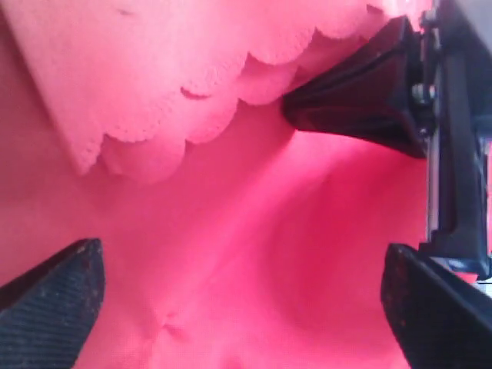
Advance the TCP 0.1 m along its approach direction: would it remain short of the cloth at pixel (x=231, y=231)? Return JSON.
Answer:
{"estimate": false}
Give the horizontal offset in the image from the fingertips to the cloth at pixel (x=231, y=231). Use meters. Return JSON. Use signs: + is right.
Answer:
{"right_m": -0.009}
